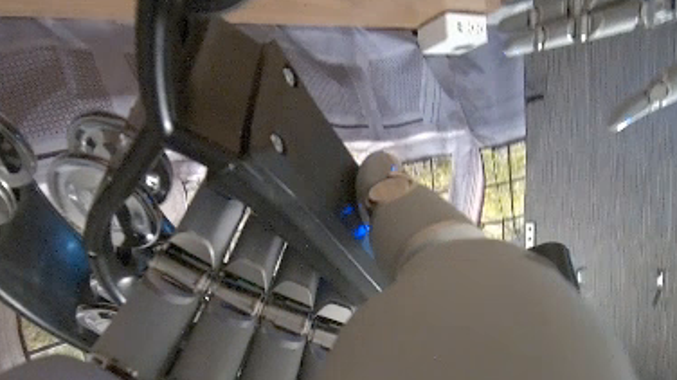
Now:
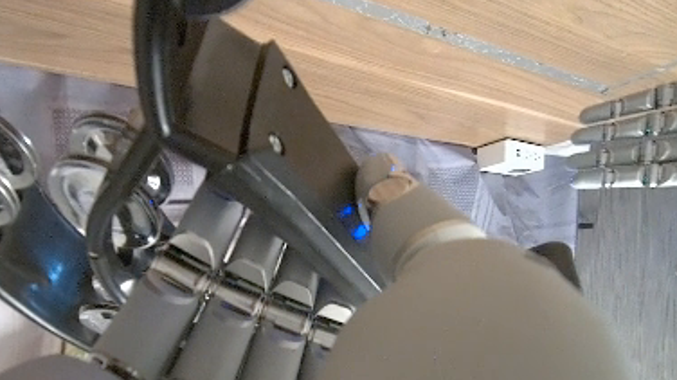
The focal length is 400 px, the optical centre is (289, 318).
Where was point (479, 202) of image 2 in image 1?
[426, 90]
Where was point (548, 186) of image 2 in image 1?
[494, 60]
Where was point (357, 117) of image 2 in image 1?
[286, 14]
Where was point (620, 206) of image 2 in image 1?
[568, 69]
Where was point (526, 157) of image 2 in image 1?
[468, 31]
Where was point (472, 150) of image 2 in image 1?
[412, 32]
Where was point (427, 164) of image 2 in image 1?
[367, 57]
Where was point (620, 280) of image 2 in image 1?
[572, 148]
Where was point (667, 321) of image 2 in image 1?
[617, 181]
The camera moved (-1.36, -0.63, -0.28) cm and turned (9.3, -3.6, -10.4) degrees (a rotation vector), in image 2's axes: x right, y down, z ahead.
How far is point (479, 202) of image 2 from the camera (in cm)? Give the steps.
Same point in image 1: (426, 90)
Lens distortion: small, but non-square pixels can throw off triangulation
Depth ~ 87.6 cm
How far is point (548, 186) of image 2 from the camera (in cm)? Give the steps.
Same point in image 1: (494, 60)
Lens distortion: small, but non-square pixels can throw off triangulation
Depth ~ 97.2 cm
